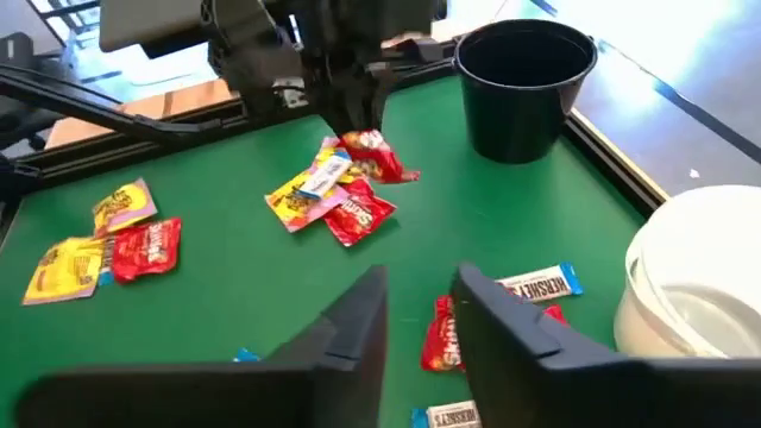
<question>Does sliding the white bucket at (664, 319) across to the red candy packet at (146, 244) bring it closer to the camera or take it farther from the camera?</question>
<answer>farther</answer>
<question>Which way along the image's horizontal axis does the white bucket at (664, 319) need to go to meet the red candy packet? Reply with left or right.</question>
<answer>left</answer>
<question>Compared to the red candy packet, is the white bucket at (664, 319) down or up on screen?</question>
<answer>down</answer>
